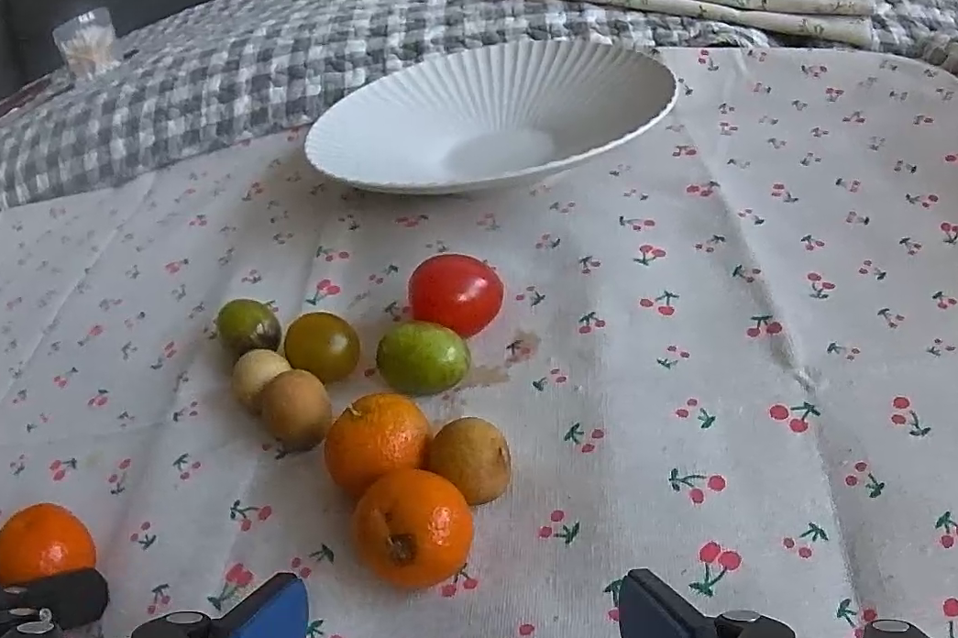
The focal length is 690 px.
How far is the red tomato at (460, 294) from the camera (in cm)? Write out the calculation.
True size ≈ 3.8 cm
Edge pixels: (410, 276), (499, 308)
Size in the image = sqrt((499 - 410)^2 + (308 - 276)^2) = 95 px
Depth = focal length * true size / size in the image = 690 * 3.8 / 95 = 27.6 cm
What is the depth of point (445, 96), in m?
0.42
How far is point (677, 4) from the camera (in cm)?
42.6
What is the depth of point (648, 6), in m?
0.44
